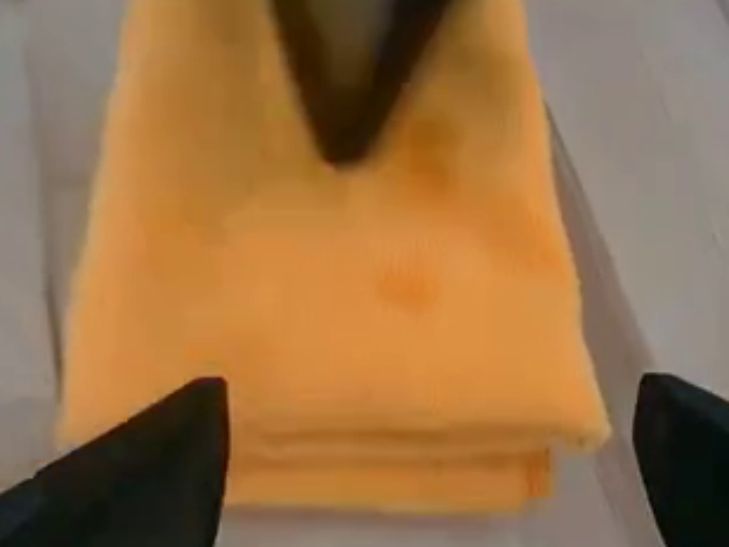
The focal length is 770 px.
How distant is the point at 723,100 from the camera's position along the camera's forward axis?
0.215m

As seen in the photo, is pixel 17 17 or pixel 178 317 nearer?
pixel 178 317

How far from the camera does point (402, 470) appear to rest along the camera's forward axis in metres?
0.146

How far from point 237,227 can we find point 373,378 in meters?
0.041

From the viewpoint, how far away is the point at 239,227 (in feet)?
0.497

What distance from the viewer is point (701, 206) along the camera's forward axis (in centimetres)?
19.7

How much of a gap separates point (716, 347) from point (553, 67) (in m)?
0.088

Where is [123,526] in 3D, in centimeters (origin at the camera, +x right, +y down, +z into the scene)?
(-2.2, 2.3, 6.8)

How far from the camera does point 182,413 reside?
0.291 ft

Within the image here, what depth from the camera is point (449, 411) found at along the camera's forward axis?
0.457 ft

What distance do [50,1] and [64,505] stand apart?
18.0 centimetres

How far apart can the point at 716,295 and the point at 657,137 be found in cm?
4.8

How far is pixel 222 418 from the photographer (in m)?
0.097

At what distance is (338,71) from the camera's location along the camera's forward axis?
13.9 cm

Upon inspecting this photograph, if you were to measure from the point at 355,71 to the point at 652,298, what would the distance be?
0.095 metres

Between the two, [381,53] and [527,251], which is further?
[527,251]

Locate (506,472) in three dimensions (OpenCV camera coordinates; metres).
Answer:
(0.027, 0.039, 0.147)

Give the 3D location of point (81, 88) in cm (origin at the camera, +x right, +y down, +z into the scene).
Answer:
(-7.2, -4.7, 19.6)

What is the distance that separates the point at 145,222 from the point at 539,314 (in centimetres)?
7.9

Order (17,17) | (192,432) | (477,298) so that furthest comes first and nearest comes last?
(17,17)
(477,298)
(192,432)

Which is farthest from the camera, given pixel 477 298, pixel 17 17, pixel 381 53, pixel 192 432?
pixel 17 17

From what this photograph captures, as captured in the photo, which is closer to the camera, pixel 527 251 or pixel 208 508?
pixel 208 508

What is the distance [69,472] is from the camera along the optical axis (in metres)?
0.073
